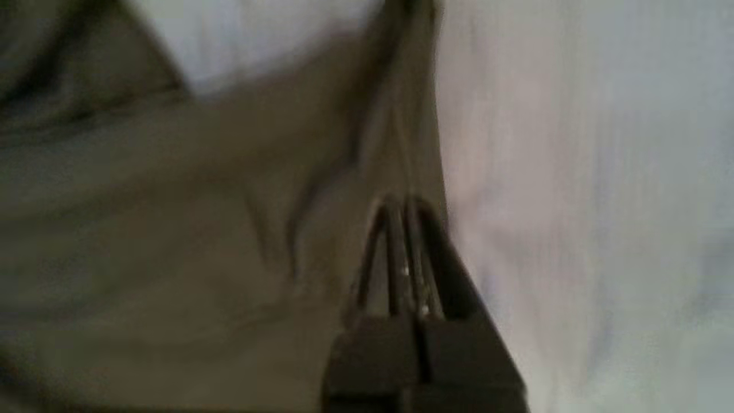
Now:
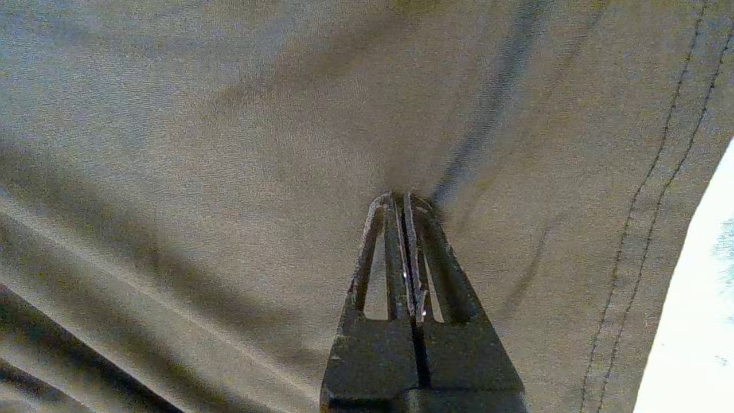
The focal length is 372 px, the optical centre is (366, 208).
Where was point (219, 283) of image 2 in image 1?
out of view
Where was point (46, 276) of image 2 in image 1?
out of view
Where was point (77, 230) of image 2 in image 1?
out of view
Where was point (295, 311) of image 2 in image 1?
out of view
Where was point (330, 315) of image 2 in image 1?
out of view
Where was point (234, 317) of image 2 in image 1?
out of view
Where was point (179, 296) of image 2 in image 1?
out of view
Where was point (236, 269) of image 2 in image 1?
out of view
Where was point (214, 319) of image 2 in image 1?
out of view
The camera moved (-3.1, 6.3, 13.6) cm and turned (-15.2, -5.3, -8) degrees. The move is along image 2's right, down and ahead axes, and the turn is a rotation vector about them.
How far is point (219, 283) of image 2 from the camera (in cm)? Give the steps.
Match in image 1: out of view, so can't triangulate
Depth ≈ 16.2 cm
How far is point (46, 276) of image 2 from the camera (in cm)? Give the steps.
Match in image 1: out of view, so can't triangulate
Depth ≈ 16.6 cm
